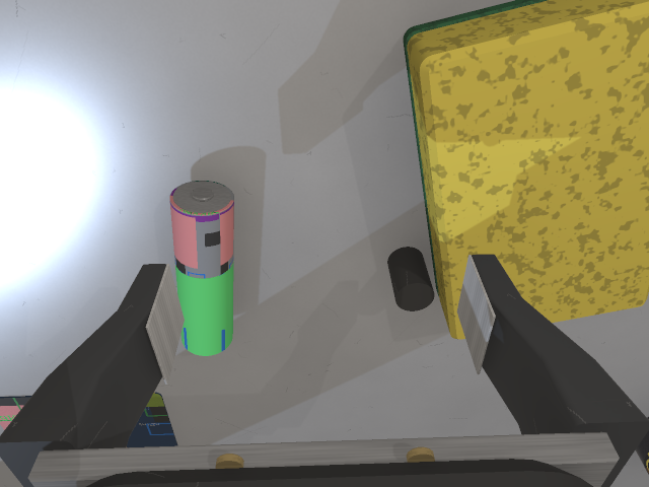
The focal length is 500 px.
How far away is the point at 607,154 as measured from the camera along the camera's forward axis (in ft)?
0.472

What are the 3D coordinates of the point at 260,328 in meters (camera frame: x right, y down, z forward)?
(-0.029, 0.038, 0.224)

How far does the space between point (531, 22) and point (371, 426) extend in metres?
0.218

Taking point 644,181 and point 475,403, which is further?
point 475,403

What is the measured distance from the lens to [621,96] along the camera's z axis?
0.133 m

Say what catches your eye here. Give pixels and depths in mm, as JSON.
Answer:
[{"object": "battery", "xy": [204, 264], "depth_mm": 173}, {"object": "cap", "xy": [410, 279], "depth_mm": 184}, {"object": "sponge", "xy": [536, 150], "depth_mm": 142}]

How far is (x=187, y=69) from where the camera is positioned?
0.500 ft

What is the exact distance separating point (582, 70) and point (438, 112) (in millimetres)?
37

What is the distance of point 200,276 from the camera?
17.6 centimetres

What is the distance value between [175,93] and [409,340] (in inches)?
5.78

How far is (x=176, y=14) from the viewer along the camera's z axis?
143 mm

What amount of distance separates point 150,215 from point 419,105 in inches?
4.09

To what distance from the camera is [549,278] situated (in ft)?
0.568

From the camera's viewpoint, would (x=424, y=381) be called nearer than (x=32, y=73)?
No

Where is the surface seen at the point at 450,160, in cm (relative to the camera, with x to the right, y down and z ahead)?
(3.6, -2.3, 14.3)

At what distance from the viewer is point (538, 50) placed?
0.125m

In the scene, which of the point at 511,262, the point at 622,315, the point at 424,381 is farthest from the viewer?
the point at 424,381

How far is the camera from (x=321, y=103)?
161mm
